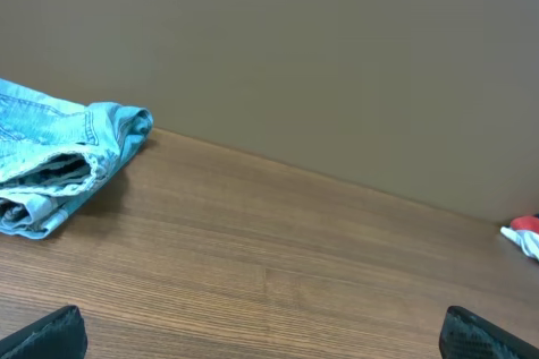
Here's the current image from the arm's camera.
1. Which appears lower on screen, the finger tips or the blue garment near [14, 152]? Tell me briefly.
In the photo, the finger tips appear lower than the blue garment near [14, 152].
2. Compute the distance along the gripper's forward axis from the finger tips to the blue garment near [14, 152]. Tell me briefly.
Around 27.4 cm forward.
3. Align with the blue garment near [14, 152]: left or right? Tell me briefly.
From what I can see, left.
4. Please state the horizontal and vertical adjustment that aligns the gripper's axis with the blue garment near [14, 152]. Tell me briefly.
Go 25.1 cm left and 5.0 cm down.
